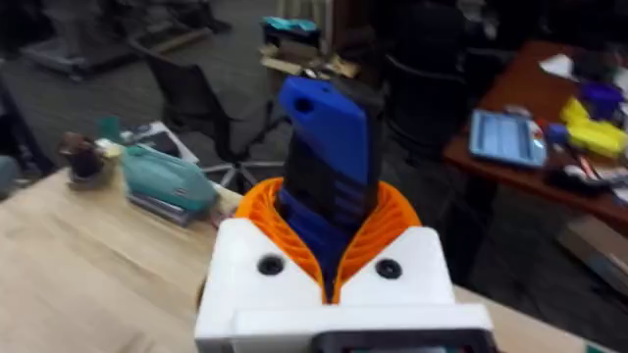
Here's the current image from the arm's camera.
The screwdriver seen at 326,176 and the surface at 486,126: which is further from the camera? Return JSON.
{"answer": "surface at 486,126"}
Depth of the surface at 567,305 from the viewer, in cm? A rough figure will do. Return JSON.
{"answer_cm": 177}
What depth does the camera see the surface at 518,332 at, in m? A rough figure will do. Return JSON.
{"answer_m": 0.65}
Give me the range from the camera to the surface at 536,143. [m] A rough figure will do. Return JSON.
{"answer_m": 1.30}
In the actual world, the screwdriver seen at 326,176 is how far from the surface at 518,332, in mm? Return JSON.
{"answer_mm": 673}
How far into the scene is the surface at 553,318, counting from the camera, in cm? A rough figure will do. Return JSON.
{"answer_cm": 171}
